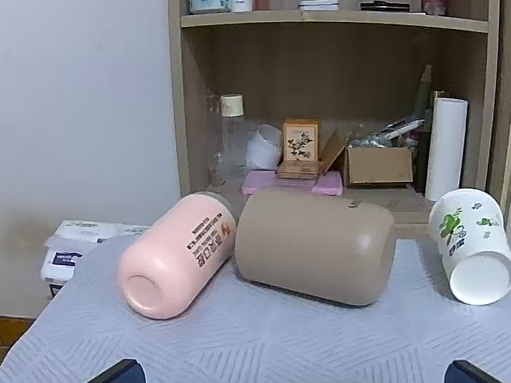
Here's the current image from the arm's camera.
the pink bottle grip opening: 57 millimetres.
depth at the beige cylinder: 319 millimetres.
